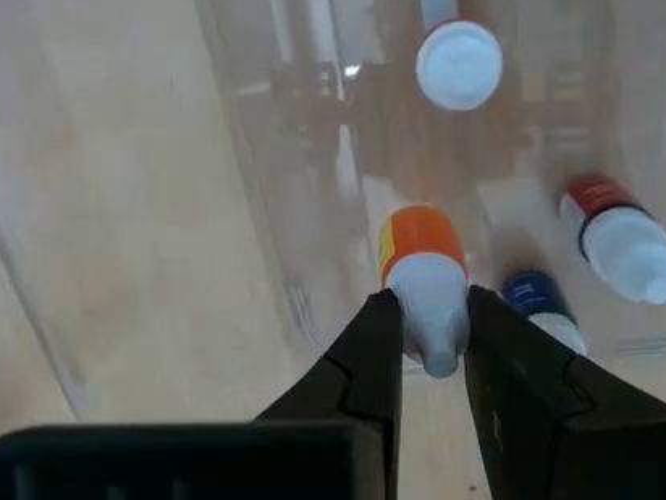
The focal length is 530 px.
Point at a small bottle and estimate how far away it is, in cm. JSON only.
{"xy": [626, 248], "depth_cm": 11.8}
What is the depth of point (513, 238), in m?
0.15
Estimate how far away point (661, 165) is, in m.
0.14
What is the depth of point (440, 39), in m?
0.10
